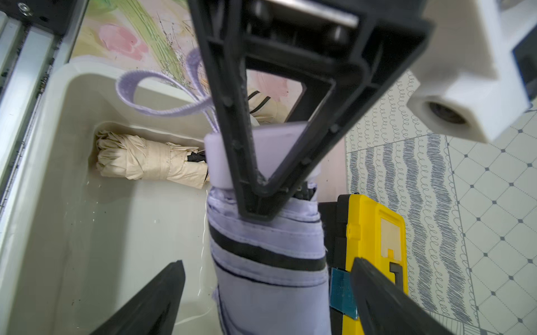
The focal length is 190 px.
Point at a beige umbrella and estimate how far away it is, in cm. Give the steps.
Pixel: (151, 162)
Edge pixels: (149, 180), (154, 141)
Apparent size = √((154 − 149)² + (180 − 141)²) = 39 px
Physical size ≈ 5.3 cm
Depth = focal length × physical size / apparent size = 190 × 5.3 / 39 = 25.8 cm
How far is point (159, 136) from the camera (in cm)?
29.3
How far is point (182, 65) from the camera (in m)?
0.37
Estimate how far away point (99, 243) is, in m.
0.26
